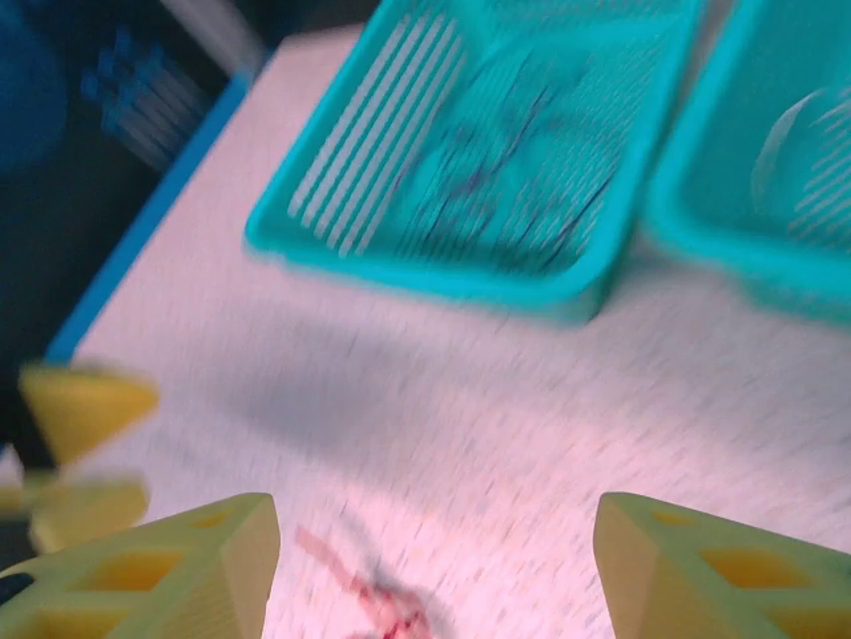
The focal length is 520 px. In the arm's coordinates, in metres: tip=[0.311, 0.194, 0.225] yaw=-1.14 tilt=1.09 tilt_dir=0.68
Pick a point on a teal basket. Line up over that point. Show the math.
Teal basket: at (468, 165)
Spot straight below the gripper: (619, 606)
Error right in the picture ~ -0.058 m
Error up in the picture ~ 0.336 m
Picture right, in the arm's axes = (cos(yaw), sin(yaw)) = (cos(-1.14), sin(-1.14)) = (0.418, -0.909)
Picture up, in the arm's axes = (-sin(yaw), cos(yaw)) = (0.909, 0.418)
Move = error right * picture right + error up * picture up = -0.058 * (0.418, -0.909) + 0.336 * (0.909, 0.418) = (0.281, 0.193) m
Goal = tip + move = (0.311, 0.194) + (0.281, 0.193) = (0.592, 0.387) m
Length of the move = sqrt(0.281**2 + 0.193**2) = 0.341 m
Lined up to begin with (within 0.02 m)? 0.341 >= 0.02, so no
